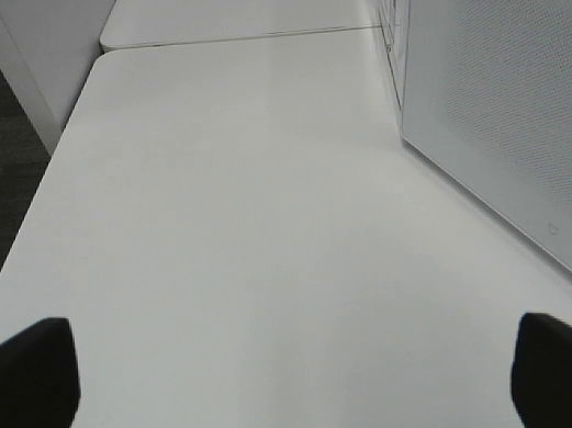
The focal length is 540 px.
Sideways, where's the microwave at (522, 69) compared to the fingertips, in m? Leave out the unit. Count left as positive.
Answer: -0.154
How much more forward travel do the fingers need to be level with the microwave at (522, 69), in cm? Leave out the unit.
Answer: 27.0
